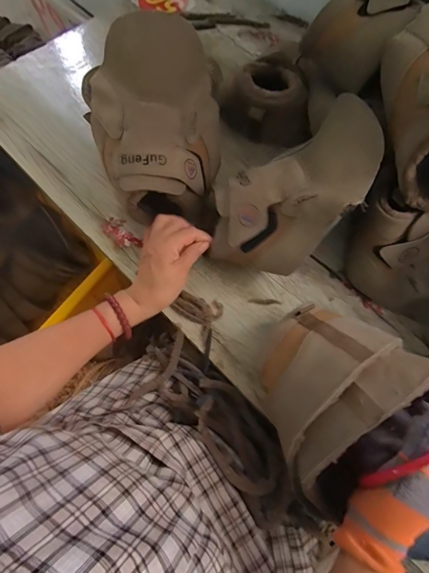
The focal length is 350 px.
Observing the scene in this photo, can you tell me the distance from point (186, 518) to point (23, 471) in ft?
0.446

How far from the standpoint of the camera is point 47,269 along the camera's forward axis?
3.039 feet

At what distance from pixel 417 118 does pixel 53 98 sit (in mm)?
572

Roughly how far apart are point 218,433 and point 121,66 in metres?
0.465

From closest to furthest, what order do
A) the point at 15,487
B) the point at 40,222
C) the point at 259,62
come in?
1. the point at 15,487
2. the point at 259,62
3. the point at 40,222

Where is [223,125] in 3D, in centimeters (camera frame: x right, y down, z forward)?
(1.5, -27.6, 59.5)

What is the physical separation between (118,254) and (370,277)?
0.356 meters

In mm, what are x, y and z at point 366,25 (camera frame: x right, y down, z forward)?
(176, -303, 405)

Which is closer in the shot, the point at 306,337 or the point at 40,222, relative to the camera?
the point at 306,337

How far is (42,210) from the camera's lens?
811mm

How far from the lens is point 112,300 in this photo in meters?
0.390

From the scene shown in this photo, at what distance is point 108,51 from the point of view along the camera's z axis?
430 millimetres

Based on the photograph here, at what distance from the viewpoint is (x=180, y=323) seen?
467mm

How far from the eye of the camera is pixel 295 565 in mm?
397

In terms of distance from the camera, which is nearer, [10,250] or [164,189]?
[164,189]

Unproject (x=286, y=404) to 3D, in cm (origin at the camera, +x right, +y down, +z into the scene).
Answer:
(7.3, 12.0, 35.2)

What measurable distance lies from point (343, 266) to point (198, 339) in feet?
0.771

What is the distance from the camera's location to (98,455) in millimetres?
282

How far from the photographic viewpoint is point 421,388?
32.7 centimetres

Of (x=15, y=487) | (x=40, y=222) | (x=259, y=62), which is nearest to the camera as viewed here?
(x=15, y=487)

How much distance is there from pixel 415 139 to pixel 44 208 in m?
0.757

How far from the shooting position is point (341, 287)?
505 mm
